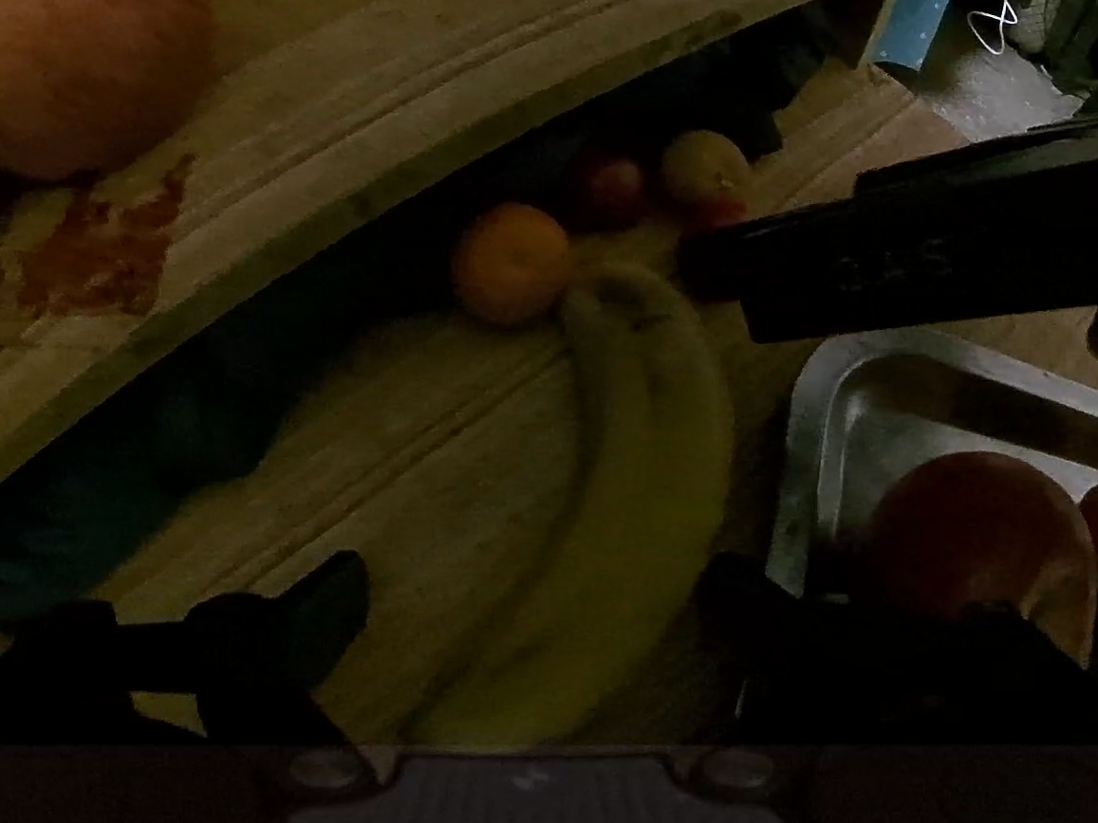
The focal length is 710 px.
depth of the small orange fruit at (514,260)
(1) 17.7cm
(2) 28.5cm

1

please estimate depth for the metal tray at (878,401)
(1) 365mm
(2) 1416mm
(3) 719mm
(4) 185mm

4

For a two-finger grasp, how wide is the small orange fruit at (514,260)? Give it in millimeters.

31mm

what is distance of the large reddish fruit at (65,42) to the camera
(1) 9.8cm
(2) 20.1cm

1

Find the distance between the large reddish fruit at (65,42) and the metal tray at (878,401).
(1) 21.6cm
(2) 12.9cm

1

